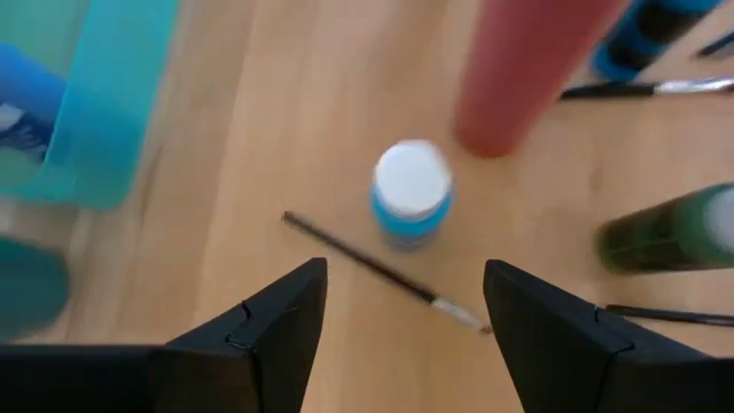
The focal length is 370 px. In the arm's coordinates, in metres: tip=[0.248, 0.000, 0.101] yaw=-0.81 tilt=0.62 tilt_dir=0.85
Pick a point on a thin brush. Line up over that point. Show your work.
Thin brush: at (379, 270)
Spot straight below the gripper: (401, 293)
Offset right in the image ≈ -0.013 m
Offset up in the image ≈ 0.015 m
Image right, in the arm's axes = (cos(yaw), sin(yaw)) = (cos(-0.81), sin(-0.81)) = (0.689, -0.724)
Image up, in the arm's axes = (-sin(yaw), cos(yaw)) = (0.724, 0.689)
Move = offset right × image right + offset up × image up = -0.013 × (0.689, -0.724) + 0.015 × (0.724, 0.689) = (0.002, 0.020) m
Goal = tip + move = (0.248, 0.000) + (0.002, 0.020) = (0.250, 0.020) m
Length of the move = √(0.002² + 0.020²) = 0.02010 m
Already lined up (within 0.02 m)? 0.02010 ≥ 0.02, so no
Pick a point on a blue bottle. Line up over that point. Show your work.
Blue bottle: at (410, 191)
Spot straight below the gripper: (401, 293)
Offset right in the image ≈ 0.003 m
Offset up in the image ≈ 0.030 m
Image right, in the arm's axes = (cos(yaw), sin(yaw)) = (cos(-0.81), sin(-0.81)) = (0.689, -0.724)
Image up, in the arm's axes = (-sin(yaw), cos(yaw)) = (0.724, 0.689)
Move = offset right × image right + offset up × image up = 0.003 × (0.689, -0.724) + 0.030 × (0.724, 0.689) = (0.024, 0.018) m
Goal = tip + move = (0.248, 0.000) + (0.024, 0.018) = (0.272, 0.018) m
Length of the move = √(0.024² + 0.018²) = 0.030 m
Already lined up (within 0.02 m)? 0.030 ≥ 0.02, so no
